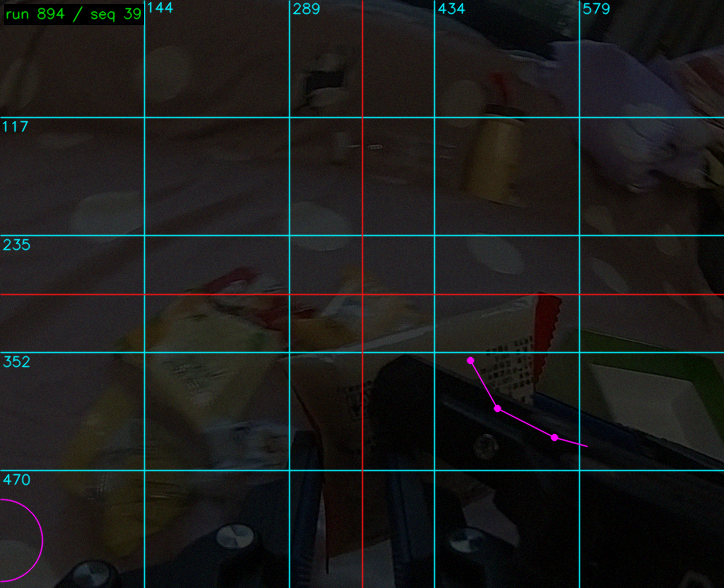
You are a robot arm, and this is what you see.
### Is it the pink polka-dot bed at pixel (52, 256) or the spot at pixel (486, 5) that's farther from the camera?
the spot at pixel (486, 5)

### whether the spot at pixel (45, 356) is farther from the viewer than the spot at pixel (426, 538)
yep

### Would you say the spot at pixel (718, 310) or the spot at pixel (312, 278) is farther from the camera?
the spot at pixel (718, 310)

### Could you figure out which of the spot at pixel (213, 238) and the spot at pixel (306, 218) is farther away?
the spot at pixel (306, 218)

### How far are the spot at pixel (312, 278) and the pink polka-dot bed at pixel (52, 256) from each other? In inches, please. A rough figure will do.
9 inches

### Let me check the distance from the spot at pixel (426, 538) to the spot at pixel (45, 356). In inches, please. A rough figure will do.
11 inches

